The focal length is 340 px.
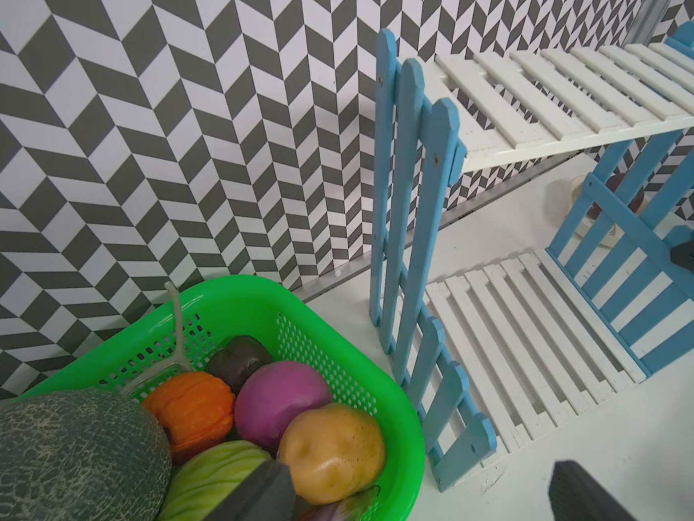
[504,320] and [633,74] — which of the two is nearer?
[633,74]

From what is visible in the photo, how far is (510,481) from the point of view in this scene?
318 mm

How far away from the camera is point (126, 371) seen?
30.6cm

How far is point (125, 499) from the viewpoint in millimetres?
203

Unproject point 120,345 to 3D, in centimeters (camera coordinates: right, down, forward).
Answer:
(-18.4, 6.6, 30.0)

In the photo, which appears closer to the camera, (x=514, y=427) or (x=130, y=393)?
(x=130, y=393)

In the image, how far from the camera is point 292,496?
9.6 centimetres

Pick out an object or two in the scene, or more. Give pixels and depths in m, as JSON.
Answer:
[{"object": "shelf rack", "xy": [518, 330], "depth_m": 0.412}]

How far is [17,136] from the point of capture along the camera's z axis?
0.230 meters

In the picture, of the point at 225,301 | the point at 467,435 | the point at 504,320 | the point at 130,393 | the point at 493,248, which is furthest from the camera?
the point at 493,248

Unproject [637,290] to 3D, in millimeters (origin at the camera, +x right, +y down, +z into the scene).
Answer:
(323, 31, 336)

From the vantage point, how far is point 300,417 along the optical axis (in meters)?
0.261

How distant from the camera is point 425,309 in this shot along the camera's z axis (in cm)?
23.0

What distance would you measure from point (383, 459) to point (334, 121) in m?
0.289

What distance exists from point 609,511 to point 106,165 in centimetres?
32.2

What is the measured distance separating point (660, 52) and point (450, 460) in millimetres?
365

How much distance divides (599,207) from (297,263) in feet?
1.601

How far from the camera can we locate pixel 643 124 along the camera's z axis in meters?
0.184
